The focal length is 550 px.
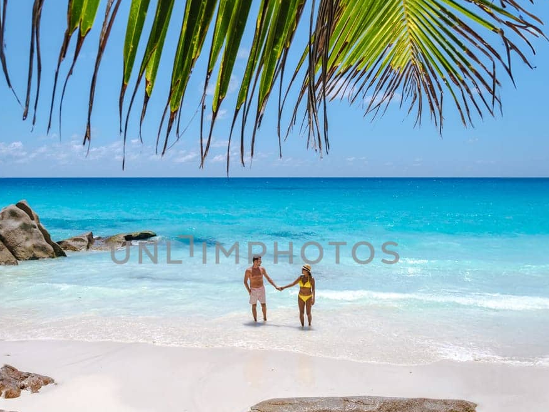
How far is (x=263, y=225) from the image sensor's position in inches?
1549

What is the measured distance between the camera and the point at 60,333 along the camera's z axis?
10138 millimetres

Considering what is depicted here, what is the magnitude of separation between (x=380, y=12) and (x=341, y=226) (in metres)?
36.4

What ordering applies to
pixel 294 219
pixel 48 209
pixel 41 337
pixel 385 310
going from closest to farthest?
1. pixel 41 337
2. pixel 385 310
3. pixel 294 219
4. pixel 48 209

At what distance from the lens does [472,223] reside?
40029 millimetres

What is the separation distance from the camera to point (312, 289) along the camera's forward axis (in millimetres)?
10909

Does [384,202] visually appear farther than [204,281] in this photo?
Yes

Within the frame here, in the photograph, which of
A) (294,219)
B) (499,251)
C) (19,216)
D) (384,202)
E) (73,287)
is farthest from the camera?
(384,202)

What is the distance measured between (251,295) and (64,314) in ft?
13.8

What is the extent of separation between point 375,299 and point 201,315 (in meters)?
4.44

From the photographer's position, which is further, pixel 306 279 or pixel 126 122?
pixel 306 279

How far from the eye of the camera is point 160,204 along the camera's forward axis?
2590 inches

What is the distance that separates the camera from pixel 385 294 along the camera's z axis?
14.3 metres

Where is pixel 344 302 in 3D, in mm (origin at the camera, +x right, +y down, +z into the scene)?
(1671, 2334, 13222)

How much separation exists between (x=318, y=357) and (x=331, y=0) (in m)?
8.30

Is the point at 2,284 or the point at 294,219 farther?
the point at 294,219

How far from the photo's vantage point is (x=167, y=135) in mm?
970

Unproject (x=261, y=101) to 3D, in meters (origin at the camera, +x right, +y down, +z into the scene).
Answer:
(-0.02, -0.19, 1.03)

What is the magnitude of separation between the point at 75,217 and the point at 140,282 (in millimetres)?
32819

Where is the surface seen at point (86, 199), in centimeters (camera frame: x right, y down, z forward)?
(-2651, -80, 7731)

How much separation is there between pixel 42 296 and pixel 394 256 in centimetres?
1384

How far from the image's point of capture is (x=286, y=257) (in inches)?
931

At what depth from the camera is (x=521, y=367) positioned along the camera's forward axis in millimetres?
8392
